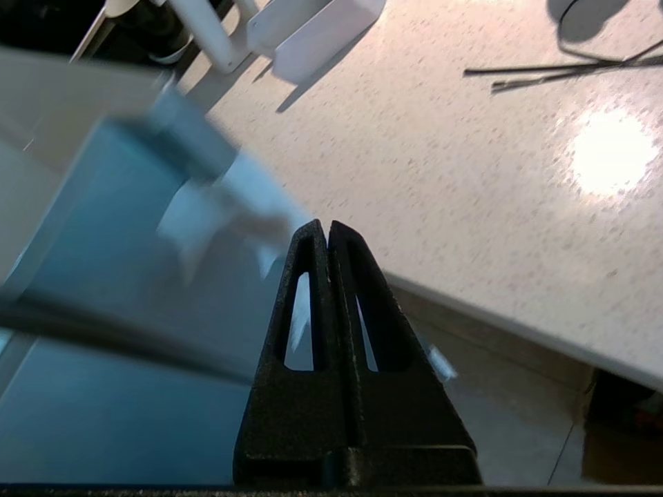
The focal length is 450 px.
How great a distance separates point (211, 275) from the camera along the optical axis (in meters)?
0.138

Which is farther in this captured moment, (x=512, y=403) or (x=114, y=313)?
(x=512, y=403)

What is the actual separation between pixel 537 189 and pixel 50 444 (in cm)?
89.7

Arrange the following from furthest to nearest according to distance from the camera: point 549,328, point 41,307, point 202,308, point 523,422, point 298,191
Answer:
point 523,422 > point 298,191 > point 549,328 > point 202,308 > point 41,307

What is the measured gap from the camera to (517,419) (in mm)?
1085

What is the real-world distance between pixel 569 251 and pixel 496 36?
9.63 inches

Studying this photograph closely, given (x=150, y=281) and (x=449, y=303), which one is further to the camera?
(x=449, y=303)

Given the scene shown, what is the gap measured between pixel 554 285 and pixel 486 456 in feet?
2.894

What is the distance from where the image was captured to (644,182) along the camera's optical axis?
1.158 ft

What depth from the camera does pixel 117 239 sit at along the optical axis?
4.18 inches

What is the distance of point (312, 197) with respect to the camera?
48.4cm

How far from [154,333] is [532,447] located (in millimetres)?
1137

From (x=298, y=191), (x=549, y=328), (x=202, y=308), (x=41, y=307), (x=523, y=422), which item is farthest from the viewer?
(x=523, y=422)

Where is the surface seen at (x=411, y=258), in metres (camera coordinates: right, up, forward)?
(0.069, -0.009, 0.404)

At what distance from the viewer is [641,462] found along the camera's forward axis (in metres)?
0.812

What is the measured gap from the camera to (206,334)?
145 mm

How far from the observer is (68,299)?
100 millimetres

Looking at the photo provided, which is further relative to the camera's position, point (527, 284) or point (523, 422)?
point (523, 422)

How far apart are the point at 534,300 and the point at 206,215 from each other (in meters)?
0.295

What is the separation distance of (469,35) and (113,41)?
69.5 cm

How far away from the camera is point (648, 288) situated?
325 millimetres

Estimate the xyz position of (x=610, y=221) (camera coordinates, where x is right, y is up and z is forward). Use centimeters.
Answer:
(20.7, 2.0, 35.1)

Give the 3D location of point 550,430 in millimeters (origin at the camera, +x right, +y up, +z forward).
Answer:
(493, -412, 1052)
